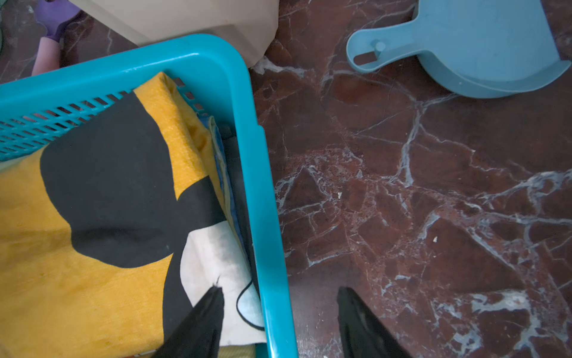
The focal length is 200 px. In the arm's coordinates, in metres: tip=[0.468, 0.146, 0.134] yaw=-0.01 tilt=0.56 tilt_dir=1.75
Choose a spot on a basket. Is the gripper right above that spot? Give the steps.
Basket: at (46, 103)
Going straight down, the gripper lands at: (286, 275)
Gap right in the picture ≈ -0.189 m
Gap up in the picture ≈ 0.110 m
Picture right, in the arm's axes = (cos(yaw), sin(yaw)) = (cos(-0.01), sin(-0.01)) = (1.000, -0.010)
Picture up, in the arm's axes = (-sin(yaw), cos(yaw)) = (0.010, 1.000)
Move = gap right × picture right + gap up × picture up = -0.189 × (1.000, -0.010) + 0.110 × (0.010, 1.000) = (-0.188, 0.112) m
New position = tip + move = (0.468, 0.146) + (-0.188, 0.112) = (0.280, 0.258) m
Distance to move = √((-0.188)² + 0.112²) = 0.219 m
Lined up (within 0.02 m)? 0.219 ≥ 0.02, so no
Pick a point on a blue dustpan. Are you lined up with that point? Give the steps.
Blue dustpan: at (483, 46)
Going straight down, the gripper lands at: (286, 275)
Gap right in the picture ≈ 0.190 m
Gap up in the picture ≈ 0.185 m
Picture right, in the arm's axes = (cos(yaw), sin(yaw)) = (cos(-0.01), sin(-0.01)) = (1.000, -0.010)
Picture up, in the arm's axes = (-sin(yaw), cos(yaw)) = (0.010, 1.000)
Move = gap right × picture right + gap up × picture up = 0.190 × (1.000, -0.010) + 0.185 × (0.010, 1.000) = (0.192, 0.183) m
New position = tip + move = (0.468, 0.146) + (0.192, 0.183) = (0.660, 0.329) m
Distance to move = √(0.192² + 0.183²) = 0.265 m
Lined up (within 0.02 m)? 0.265 ≥ 0.02, so no
